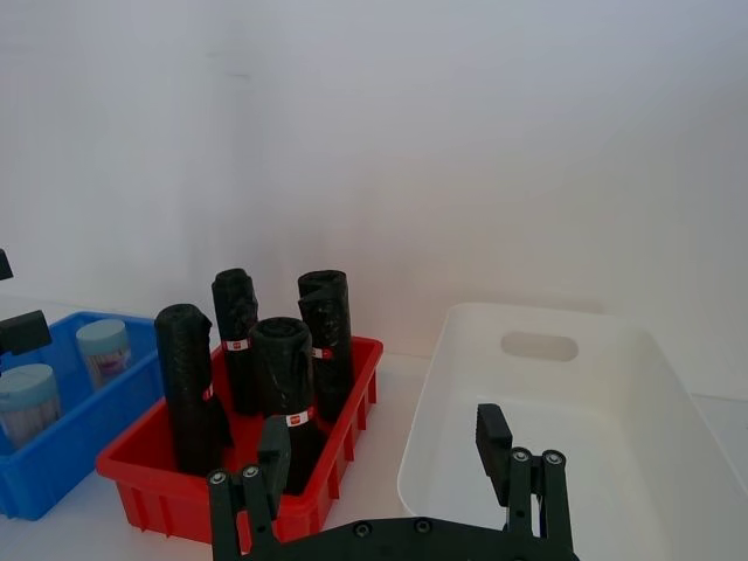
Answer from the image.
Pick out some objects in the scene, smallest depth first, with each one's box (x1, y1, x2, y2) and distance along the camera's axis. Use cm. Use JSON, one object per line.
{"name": "black garbage bag roll", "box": [250, 317, 325, 494], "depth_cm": 33.4}
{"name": "red plastic basket", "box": [97, 338, 383, 550], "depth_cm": 34.6}
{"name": "blue plastic basket", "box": [0, 312, 162, 520], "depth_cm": 36.9}
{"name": "white plastic bin", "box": [399, 304, 748, 561], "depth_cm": 38.2}
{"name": "black garbage bag roll", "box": [154, 304, 231, 477], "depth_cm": 38.9}
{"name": "clear jar", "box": [0, 363, 61, 450], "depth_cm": 42.1}
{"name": "black garbage bag roll", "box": [298, 270, 354, 422], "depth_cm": 42.7}
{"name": "black garbage bag roll", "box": [212, 269, 259, 415], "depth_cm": 45.0}
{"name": "clear jar", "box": [76, 319, 131, 389], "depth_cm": 50.4}

